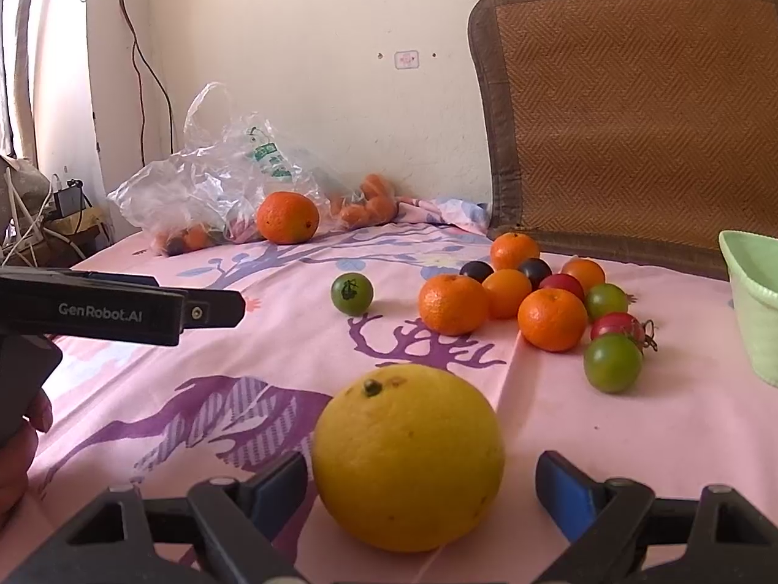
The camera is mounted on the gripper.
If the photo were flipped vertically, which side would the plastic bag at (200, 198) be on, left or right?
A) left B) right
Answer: A
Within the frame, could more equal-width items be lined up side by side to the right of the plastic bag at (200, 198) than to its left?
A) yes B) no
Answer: A
